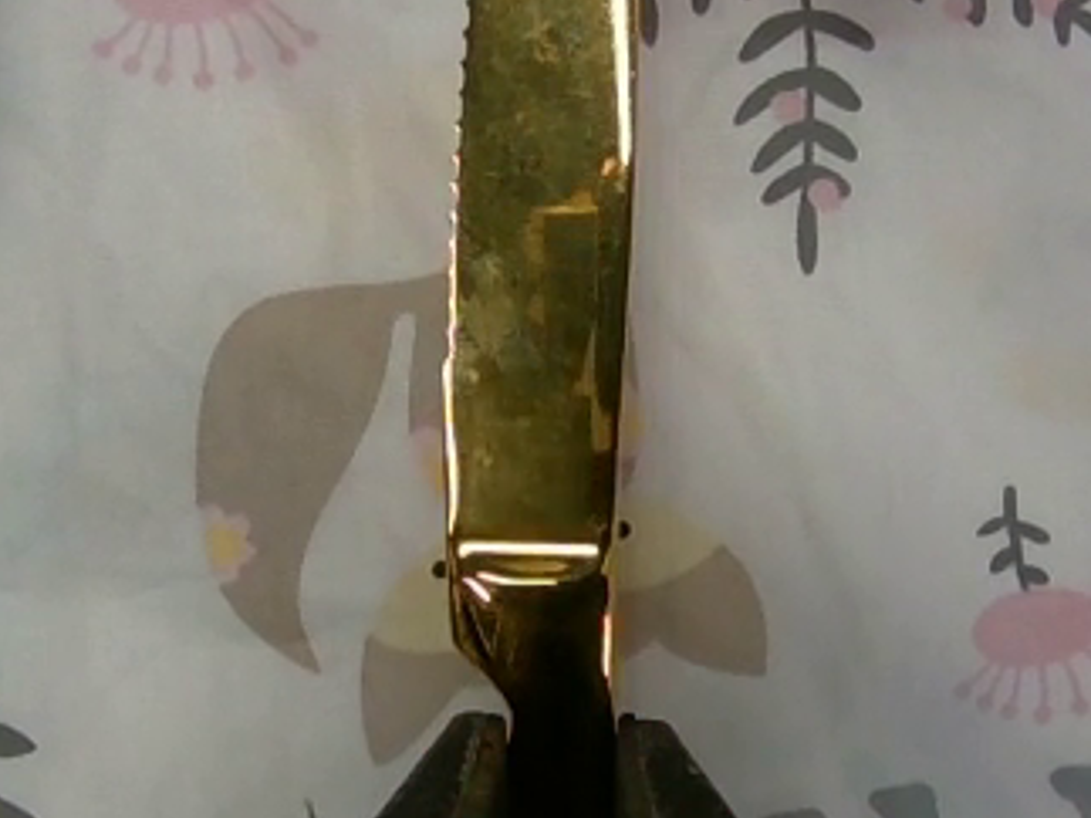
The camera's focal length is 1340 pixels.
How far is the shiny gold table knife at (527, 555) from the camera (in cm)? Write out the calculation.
True size ~ 1.7 cm
Opposite edges: (451, 555), (610, 557)
Size in pixels = sqrt((610 - 451)**2 + (557 - 555)**2) = 159 px
Distance = focal length * true size / size in pixels = 1340 * 1.7 / 159 = 14.3 cm
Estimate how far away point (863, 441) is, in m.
0.163
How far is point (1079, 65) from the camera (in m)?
0.163
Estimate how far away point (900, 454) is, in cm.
16.4
